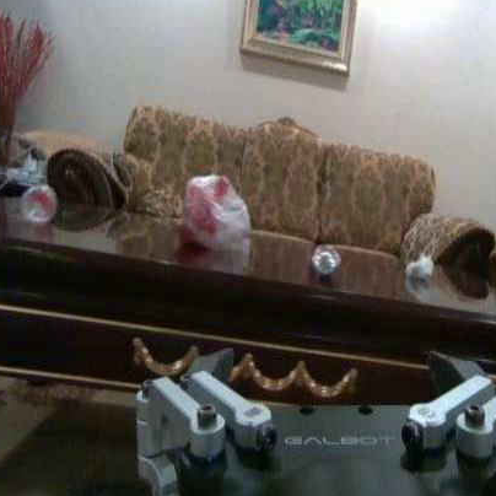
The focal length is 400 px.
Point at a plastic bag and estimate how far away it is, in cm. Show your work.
Pixel: (216, 220)
Opposite edges: (183, 212), (247, 212)
Span in pixels = 247 − 183 = 64 px
True span ≈ 15.5 cm
Depth = focal length × true span ÷ span in pixels = 400 × 15.5 ÷ 64 = 96.9 cm
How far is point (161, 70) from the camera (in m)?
2.83
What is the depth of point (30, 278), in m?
0.77
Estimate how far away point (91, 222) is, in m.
1.10
